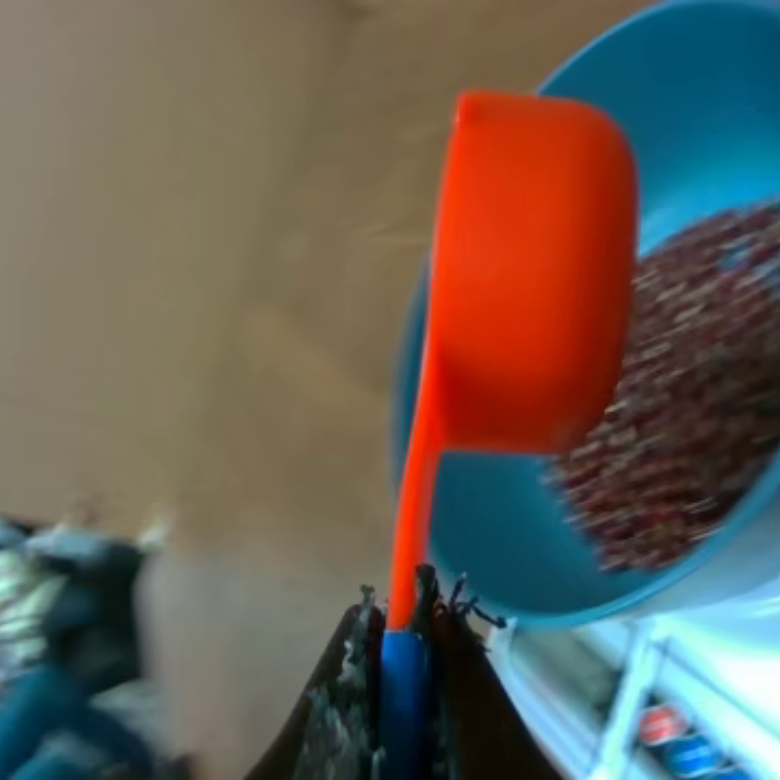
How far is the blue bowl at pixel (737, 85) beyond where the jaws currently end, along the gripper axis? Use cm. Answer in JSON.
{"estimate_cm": 13.8}
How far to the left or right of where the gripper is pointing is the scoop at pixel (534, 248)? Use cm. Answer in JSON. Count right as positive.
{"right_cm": 1.5}
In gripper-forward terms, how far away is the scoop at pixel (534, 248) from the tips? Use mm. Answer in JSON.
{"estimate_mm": 26}
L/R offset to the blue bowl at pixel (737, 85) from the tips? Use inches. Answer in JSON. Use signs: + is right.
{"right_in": 3.3}
